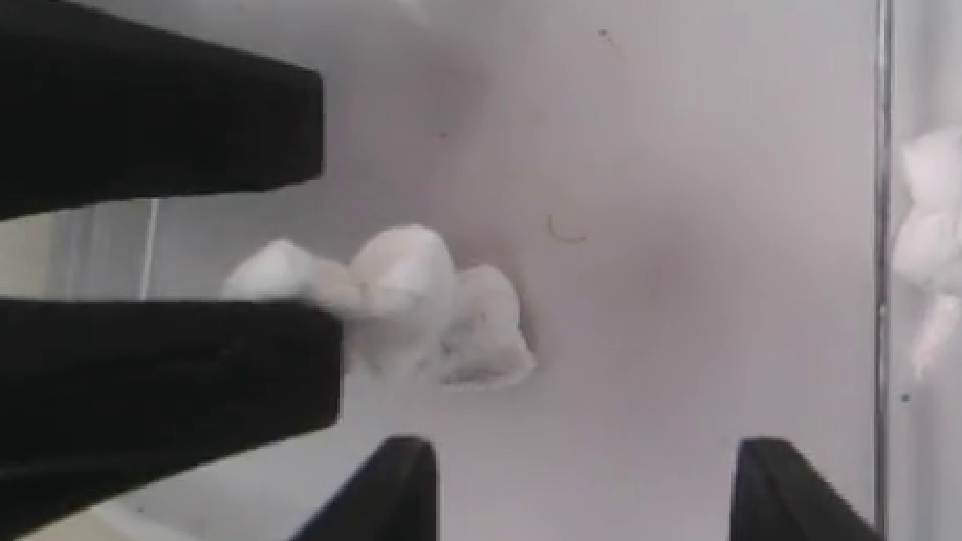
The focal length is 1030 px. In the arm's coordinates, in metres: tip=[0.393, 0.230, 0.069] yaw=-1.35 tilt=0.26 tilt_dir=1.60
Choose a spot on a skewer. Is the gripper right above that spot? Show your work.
Skewer: pixel (887, 93)
Spot straight below the gripper: (696, 272)
Error right in the image ≈ 0.032 m
Error up in the image ≈ 0.037 m
Image right, in the arm's axes = (cos(yaw), sin(yaw)) = (cos(-1.35), sin(-1.35)) = (0.219, -0.976)
Image up, in the arm's axes = (-sin(yaw), cos(yaw)) = (0.976, 0.219)
Move = error right × image right + error up × image up = 0.032 × (0.219, -0.976) + 0.037 × (0.976, 0.219) = (0.043, -0.023) m
Goal = tip + move = (0.393, 0.230) + (0.043, -0.023) = (0.436, 0.207) m
Distance to move = √(0.043² + (-0.023)²) = 0.049 m
Lined up (within 0.02 m)? 0.049 ≥ 0.02, so no
